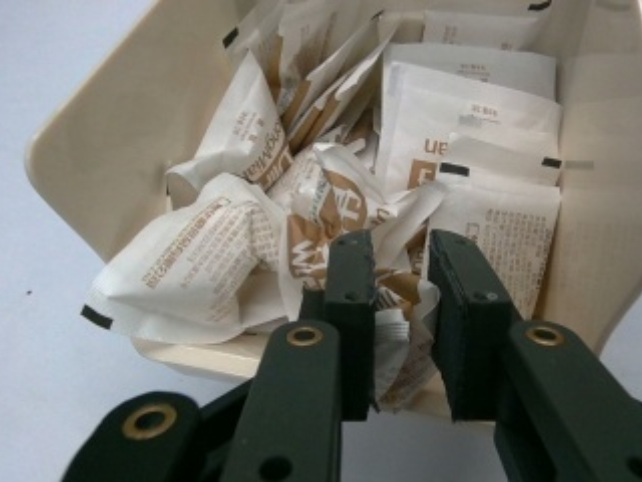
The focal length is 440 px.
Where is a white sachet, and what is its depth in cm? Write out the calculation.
Pixel: (163, 296)
Edge pixels: (153, 220), (233, 336)
Size in the image = sqrt((233 - 153)^2 + (336 - 220)^2) = 141 px
Physical size ≈ 4.3 cm
Depth = focal length * physical size / size in the image = 440 * 4.3 / 141 = 13.4 cm
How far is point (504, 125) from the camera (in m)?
0.148
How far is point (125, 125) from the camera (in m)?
0.124
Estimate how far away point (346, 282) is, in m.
0.081
